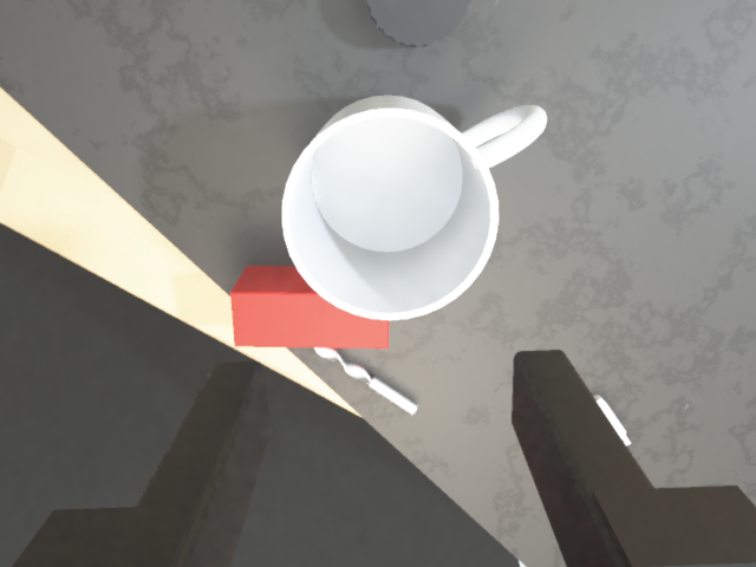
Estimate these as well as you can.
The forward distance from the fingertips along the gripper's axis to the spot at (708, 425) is 215 mm.
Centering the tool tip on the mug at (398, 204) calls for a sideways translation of 9 mm right.
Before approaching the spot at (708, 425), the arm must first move 213 mm right and 143 mm down.
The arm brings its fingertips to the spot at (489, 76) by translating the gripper 57 mm right, 73 mm up and 211 mm forward.
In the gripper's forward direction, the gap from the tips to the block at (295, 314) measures 168 mm.
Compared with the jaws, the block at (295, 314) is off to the left.
